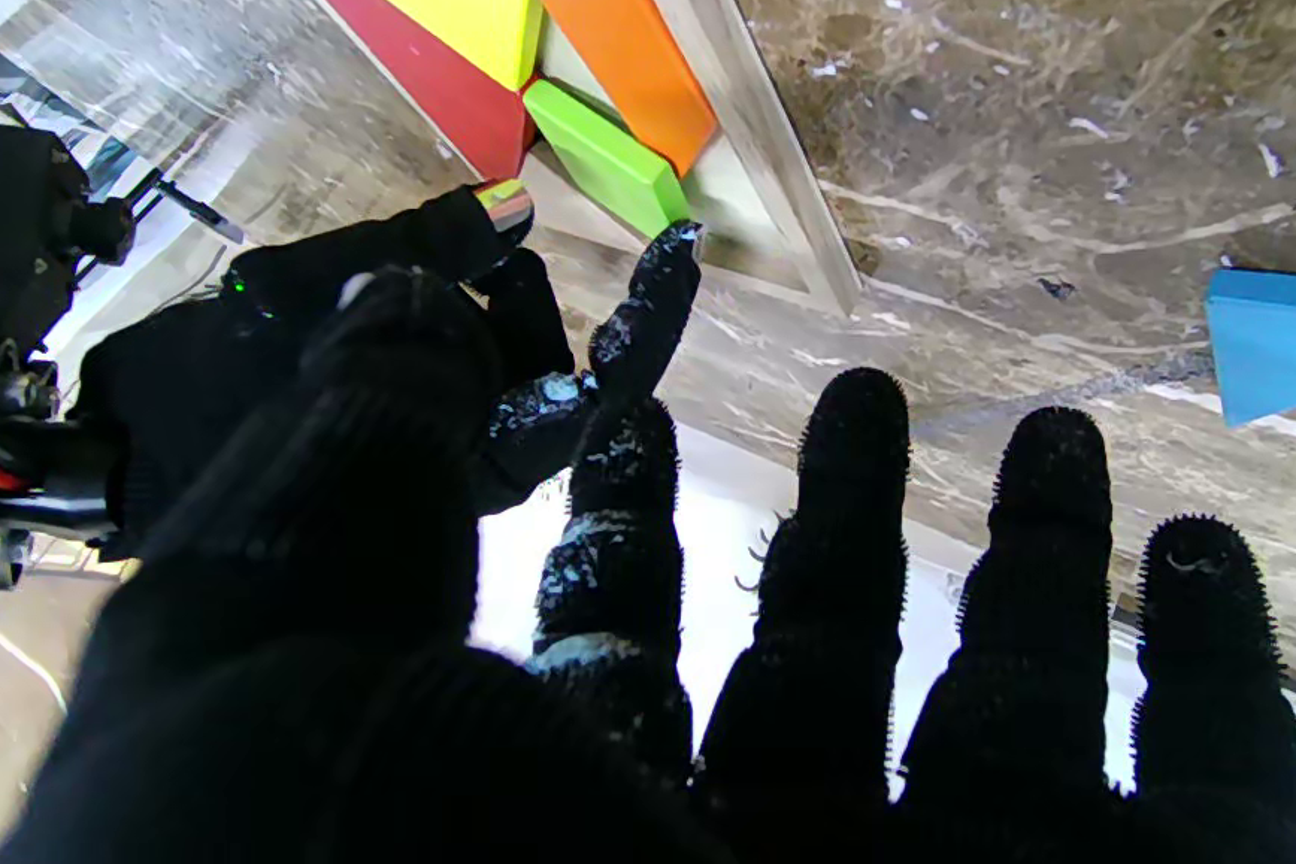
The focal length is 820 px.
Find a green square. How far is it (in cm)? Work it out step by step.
Location: (618, 170)
Edge pixels: (526, 107), (682, 217)
Size in pixels = √((682 - 526)² + (217 - 107)²) = 191 px
Actual size ≈ 5.3 cm
Distance = focal length × actual size / size in pixels = 820 × 5.3 / 191 = 22.8 cm
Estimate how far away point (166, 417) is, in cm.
18.1
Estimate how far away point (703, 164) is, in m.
0.224
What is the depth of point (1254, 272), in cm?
15.8
